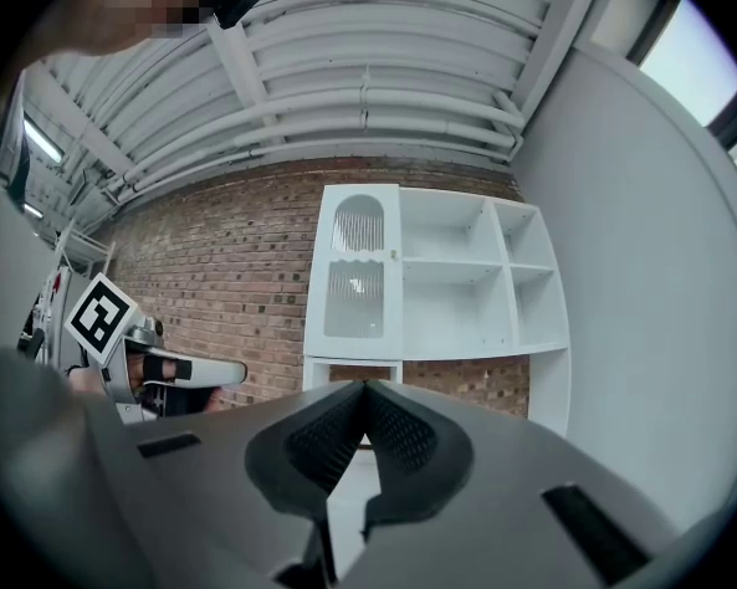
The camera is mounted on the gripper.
- Given pixel (x=389, y=244) and pixel (x=505, y=239), return the one closer to the camera.
- Should be pixel (x=389, y=244).
- Given pixel (x=477, y=255) and pixel (x=382, y=195), return the one closer to the camera.
- Should be pixel (x=382, y=195).
- Given pixel (x=522, y=228) and pixel (x=404, y=131), return the one closer to the camera.
- Should be pixel (x=522, y=228).
- What distance is pixel (x=286, y=333) from the camera at?
- 85.6 centimeters or so.
- what is distance between pixel (x=505, y=239) and pixel (x=382, y=195)
- Around 73.3 centimeters.
